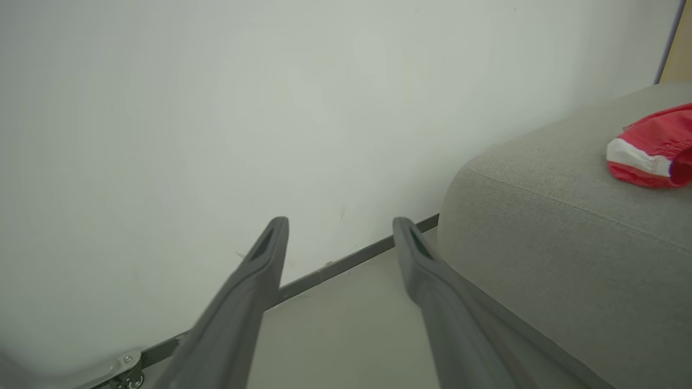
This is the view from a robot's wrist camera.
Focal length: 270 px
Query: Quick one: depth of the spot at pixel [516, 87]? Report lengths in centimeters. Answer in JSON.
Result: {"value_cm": 84.1}
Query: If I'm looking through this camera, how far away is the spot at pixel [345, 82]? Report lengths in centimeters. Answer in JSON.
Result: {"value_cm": 58.4}
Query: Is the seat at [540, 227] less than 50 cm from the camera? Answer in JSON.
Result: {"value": true}
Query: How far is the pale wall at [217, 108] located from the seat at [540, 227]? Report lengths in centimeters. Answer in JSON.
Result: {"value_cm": 58.1}
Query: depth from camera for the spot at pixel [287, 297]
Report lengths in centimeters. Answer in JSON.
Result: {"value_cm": 71.8}
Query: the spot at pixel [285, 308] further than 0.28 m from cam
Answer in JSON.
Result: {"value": true}
